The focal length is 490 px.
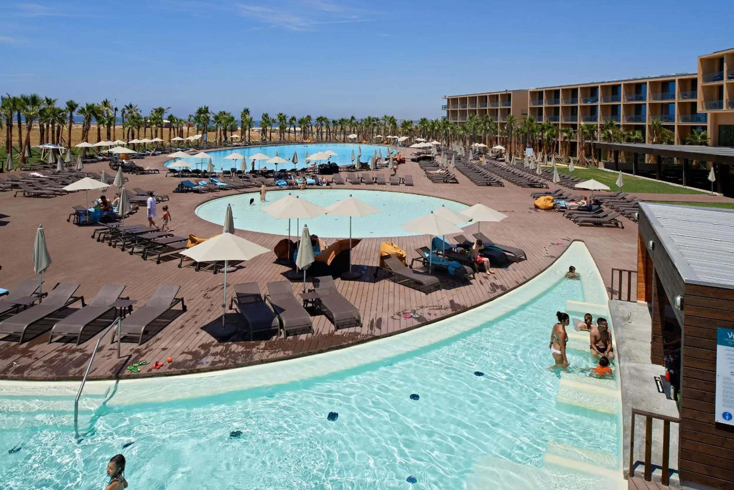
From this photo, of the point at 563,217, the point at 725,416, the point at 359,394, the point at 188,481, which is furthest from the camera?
the point at 563,217

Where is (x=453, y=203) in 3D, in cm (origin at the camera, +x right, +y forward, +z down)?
(453, 2538, -219)

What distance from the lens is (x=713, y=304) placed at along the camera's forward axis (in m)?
4.71

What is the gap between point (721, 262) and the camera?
561cm

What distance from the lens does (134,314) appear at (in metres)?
9.09

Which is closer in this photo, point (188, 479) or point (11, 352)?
point (188, 479)

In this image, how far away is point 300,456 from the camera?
625cm

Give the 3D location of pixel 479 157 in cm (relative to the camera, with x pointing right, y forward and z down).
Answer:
(1200, 5191, -931)

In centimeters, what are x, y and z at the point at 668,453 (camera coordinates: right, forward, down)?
(317, 511, 219)

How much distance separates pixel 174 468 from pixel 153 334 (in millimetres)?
3517

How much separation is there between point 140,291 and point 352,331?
5272 millimetres

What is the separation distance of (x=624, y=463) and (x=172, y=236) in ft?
44.7

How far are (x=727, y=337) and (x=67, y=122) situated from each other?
6622 centimetres

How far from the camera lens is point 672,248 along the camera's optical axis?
241 inches

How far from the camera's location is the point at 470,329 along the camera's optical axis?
32.3ft

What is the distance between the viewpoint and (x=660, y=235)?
679cm

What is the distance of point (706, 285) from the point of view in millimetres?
4734

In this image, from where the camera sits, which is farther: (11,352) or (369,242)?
(369,242)

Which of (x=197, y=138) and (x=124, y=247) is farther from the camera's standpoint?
(x=197, y=138)

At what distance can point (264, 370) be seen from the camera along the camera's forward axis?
314 inches

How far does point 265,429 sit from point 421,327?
3972mm

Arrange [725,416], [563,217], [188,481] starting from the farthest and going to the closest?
[563,217]
[188,481]
[725,416]

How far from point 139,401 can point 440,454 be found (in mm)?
4438
